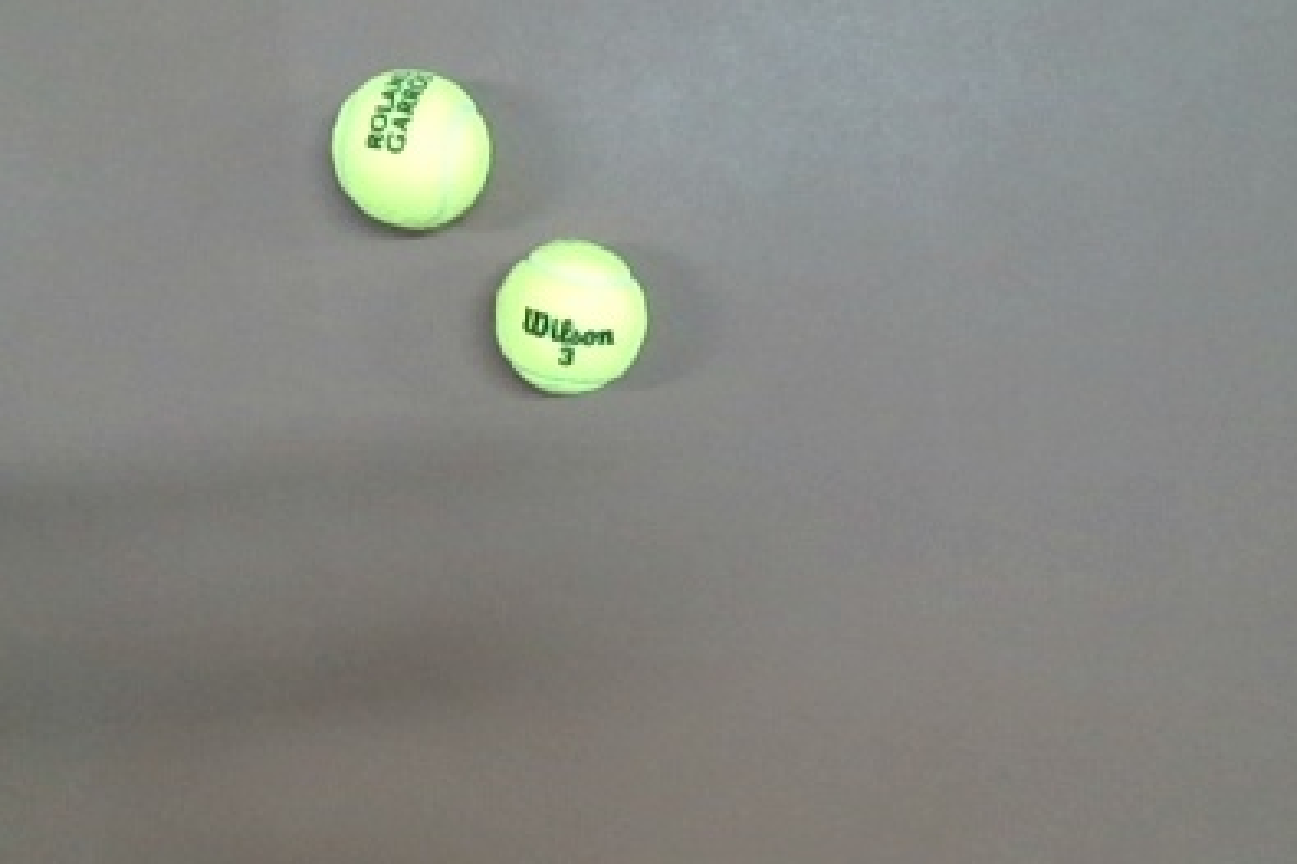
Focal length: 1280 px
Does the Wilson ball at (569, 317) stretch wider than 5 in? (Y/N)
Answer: N
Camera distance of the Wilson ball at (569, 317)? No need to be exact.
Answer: about 55 cm
